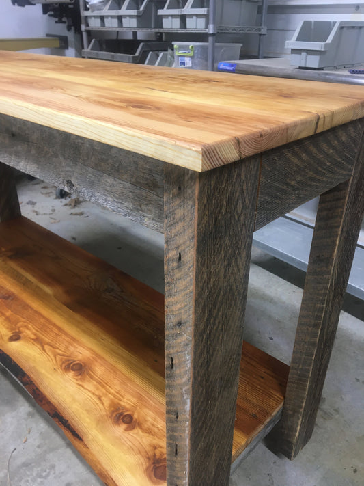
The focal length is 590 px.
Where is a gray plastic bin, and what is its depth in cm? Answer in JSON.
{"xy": [122, 50], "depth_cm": 319.4}
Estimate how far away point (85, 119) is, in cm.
119.5
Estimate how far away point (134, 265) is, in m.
2.253
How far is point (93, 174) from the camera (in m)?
1.274
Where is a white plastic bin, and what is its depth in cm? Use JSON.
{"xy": [201, 54], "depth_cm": 248.6}
